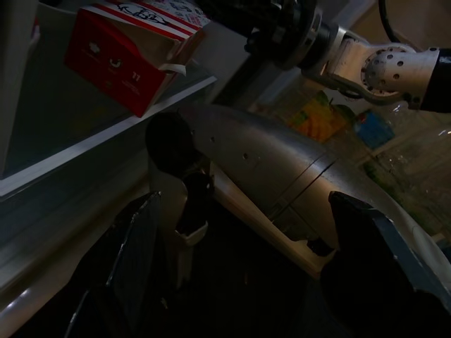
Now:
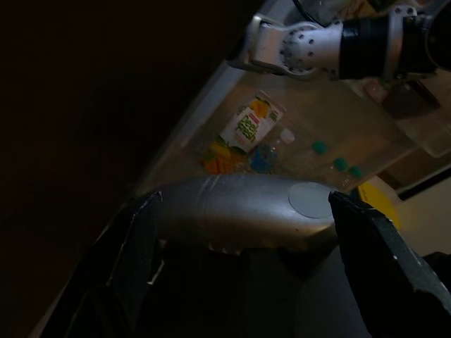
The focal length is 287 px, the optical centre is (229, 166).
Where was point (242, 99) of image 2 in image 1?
hidden
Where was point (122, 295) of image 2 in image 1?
on the gripper
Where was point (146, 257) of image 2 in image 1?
on the gripper
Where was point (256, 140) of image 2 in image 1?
hidden
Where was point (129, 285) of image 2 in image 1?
on the gripper
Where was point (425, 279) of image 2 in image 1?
on the gripper
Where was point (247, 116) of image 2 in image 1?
hidden
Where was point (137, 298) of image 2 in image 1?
on the gripper
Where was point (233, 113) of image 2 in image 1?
hidden
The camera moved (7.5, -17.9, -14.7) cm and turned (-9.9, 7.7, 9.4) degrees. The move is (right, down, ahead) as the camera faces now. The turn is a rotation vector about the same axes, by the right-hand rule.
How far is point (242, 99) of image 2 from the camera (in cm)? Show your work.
Same point in image 1: hidden, so can't triangulate
Depth by eye ≈ 61.0 cm
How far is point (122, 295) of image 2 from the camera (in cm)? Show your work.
Same point in image 1: it moves with the camera, so can't triangulate
Depth by eye ≈ 6.9 cm
